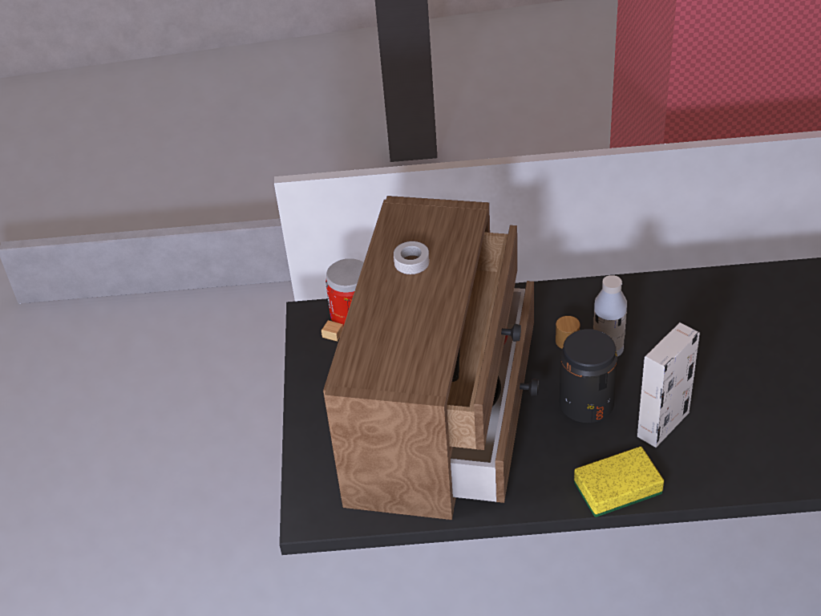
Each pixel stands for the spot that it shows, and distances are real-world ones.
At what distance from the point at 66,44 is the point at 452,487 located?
3153mm

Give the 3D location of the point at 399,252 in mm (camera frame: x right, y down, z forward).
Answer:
(-16, -84, 1890)

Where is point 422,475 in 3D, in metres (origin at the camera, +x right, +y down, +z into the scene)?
(0.018, 0.241, 1.796)

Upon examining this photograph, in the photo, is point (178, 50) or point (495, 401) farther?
point (178, 50)

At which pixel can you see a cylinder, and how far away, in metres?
(565,329), 2.072 metres

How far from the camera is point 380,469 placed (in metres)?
1.806

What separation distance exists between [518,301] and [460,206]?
0.203m

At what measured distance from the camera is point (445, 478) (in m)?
1.792

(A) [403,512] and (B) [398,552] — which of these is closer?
(A) [403,512]

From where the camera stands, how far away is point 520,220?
2.373 metres

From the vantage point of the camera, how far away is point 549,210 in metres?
2.359

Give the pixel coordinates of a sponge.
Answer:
(618,481)

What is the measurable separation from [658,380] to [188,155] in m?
2.586

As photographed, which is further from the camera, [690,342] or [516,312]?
[516,312]

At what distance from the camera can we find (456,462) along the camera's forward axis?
181.2 centimetres

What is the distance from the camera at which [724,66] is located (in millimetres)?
2515

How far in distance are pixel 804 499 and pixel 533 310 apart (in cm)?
53.0

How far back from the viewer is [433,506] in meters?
1.844

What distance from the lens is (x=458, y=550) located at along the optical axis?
2905 mm
